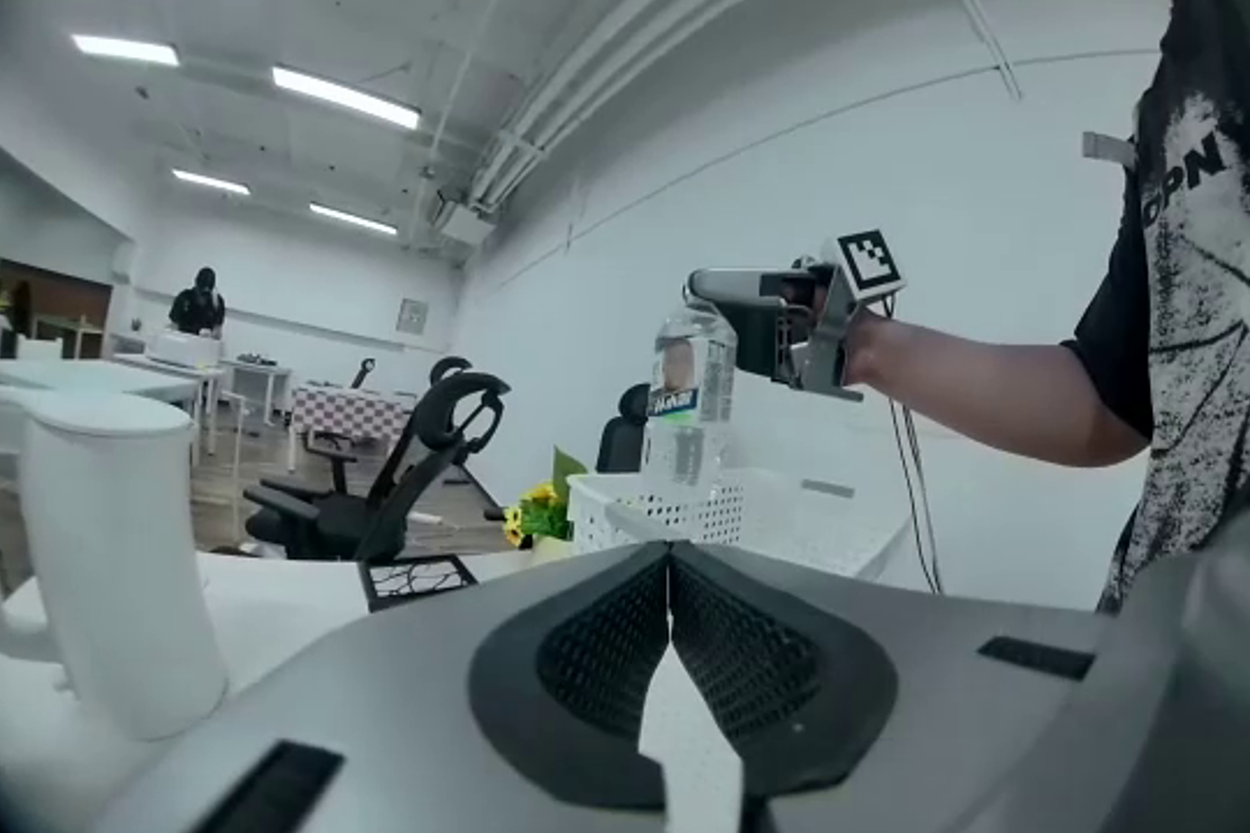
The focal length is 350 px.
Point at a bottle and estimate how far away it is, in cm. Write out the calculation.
Position in the image: (690, 406)
Edges: (652, 390), (731, 398)
Apparent size = √((731 - 652)² + (398 - 390)²) = 79 px
True size ≈ 6.5 cm
Depth = focal length × true size / apparent size = 350 × 6.5 / 79 = 28.8 cm
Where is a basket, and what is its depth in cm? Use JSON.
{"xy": [822, 526], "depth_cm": 45.3}
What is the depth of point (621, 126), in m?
2.206
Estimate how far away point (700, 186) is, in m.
1.496
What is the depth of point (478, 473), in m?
3.207
